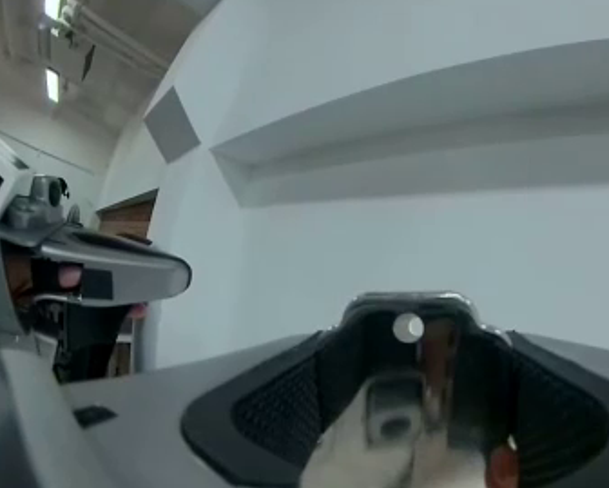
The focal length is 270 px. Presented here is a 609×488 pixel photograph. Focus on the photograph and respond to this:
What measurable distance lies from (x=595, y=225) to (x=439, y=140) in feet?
1.102

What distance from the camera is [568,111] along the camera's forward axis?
282 mm

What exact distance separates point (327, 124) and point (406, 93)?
8.59 inches

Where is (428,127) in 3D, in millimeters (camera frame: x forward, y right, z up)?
(491, 245, 242)

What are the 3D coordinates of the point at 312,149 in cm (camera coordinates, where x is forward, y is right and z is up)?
(74.4, 1.3, 25.7)

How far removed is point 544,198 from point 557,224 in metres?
0.048

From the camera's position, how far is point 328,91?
1.643ft

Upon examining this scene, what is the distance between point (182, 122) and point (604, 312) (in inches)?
46.05

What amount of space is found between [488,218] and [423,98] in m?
0.247

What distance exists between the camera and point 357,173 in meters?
0.621

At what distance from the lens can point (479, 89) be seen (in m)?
0.333

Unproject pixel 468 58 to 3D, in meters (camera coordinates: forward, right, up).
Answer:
(0.287, 0.217, 0.269)

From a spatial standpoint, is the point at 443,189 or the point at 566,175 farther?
the point at 443,189

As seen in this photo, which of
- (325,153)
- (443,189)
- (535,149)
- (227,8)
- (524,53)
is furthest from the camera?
(227,8)

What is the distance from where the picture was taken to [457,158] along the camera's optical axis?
43.9 cm

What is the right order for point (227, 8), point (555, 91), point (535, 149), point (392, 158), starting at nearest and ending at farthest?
1. point (555, 91)
2. point (535, 149)
3. point (392, 158)
4. point (227, 8)

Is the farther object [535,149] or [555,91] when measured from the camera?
[535,149]

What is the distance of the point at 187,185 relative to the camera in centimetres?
87.4

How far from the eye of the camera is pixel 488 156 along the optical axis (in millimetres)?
393

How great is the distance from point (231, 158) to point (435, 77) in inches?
29.41

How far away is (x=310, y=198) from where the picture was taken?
0.726m

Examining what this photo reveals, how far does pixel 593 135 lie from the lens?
25.0 centimetres
